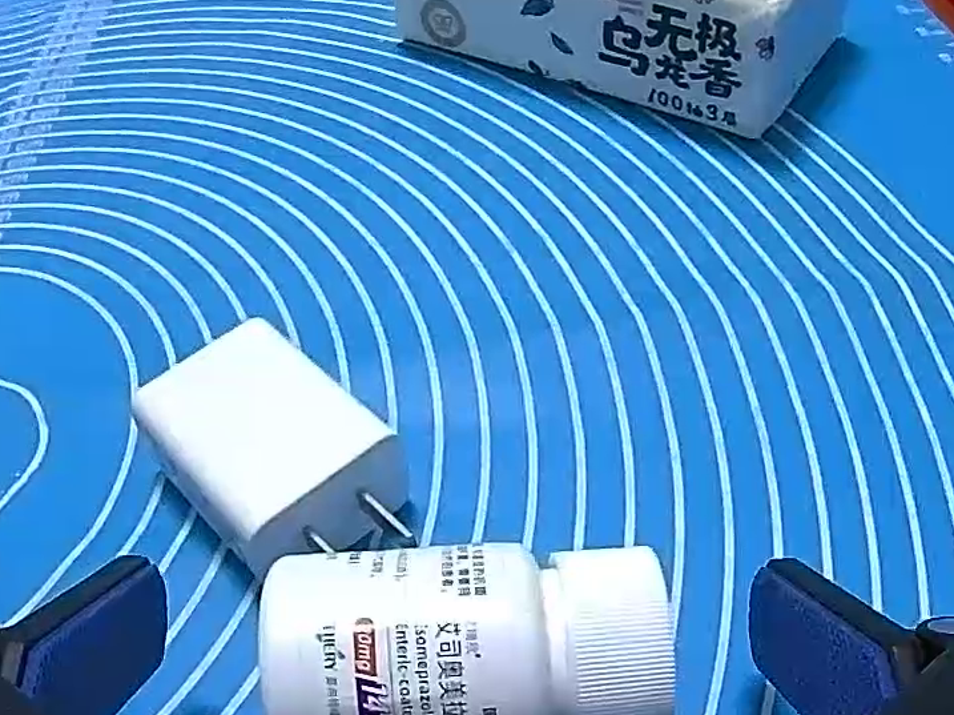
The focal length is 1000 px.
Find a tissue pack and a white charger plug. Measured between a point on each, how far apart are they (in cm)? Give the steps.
Tissue pack: at (626, 7), depth ≈ 27.2 cm
White charger plug: at (266, 440), depth ≈ 18.2 cm
Difference in the image plane ≈ 14.1 cm
Depth difference = 27.2 − 18.2 = 9.0 cm
Total distance = √(difference in the image plane² + depth difference²) = √(14.1² + 9.0²) = 16.7 cm
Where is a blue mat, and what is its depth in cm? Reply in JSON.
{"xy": [612, 313], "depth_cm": 23.4}
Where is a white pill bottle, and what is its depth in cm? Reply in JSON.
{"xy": [466, 666], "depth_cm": 13.5}
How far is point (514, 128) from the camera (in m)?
0.292
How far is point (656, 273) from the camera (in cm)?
24.4
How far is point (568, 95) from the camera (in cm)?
30.5
